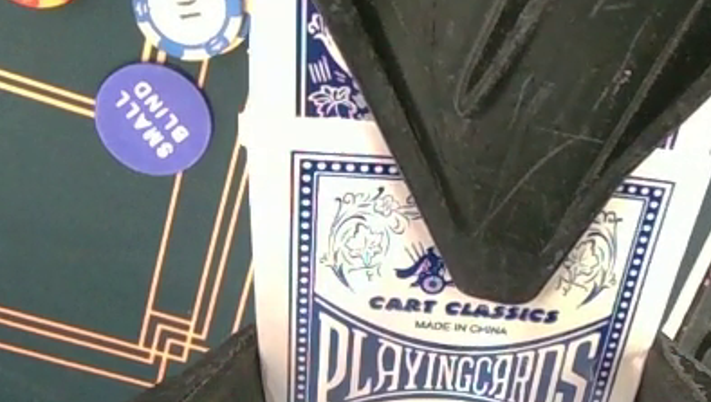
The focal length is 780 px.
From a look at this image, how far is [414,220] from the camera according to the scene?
115 millimetres

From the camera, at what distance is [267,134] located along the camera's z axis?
0.358 feet

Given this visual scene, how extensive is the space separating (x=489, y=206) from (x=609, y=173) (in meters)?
0.016

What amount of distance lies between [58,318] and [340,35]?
0.333 m

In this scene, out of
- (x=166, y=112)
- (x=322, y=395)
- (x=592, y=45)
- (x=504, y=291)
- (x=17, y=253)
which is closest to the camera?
(x=592, y=45)

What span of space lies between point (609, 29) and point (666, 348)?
73 millimetres

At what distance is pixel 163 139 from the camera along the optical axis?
13.43 inches

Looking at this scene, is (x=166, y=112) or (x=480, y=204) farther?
(x=166, y=112)

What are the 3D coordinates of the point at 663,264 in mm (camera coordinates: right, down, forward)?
(49, 10, 117)

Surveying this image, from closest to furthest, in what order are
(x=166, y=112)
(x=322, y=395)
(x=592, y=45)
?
(x=592, y=45) < (x=322, y=395) < (x=166, y=112)

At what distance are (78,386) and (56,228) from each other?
0.081 metres

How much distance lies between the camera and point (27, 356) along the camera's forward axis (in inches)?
15.38

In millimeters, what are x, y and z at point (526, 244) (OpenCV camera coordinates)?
(24, 6, 105)

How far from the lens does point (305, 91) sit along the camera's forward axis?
4.14 inches

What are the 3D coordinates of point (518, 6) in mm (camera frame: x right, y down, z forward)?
(18, -22, 84)

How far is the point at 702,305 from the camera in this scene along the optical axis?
13.38 inches

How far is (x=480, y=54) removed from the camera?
8.8 cm

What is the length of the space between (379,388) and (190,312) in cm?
25.3

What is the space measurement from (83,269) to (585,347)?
0.958 feet

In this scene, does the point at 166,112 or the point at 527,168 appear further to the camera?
the point at 166,112

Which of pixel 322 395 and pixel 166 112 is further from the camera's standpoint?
pixel 166 112

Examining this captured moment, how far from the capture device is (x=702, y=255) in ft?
1.091

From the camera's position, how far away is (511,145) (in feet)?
0.314
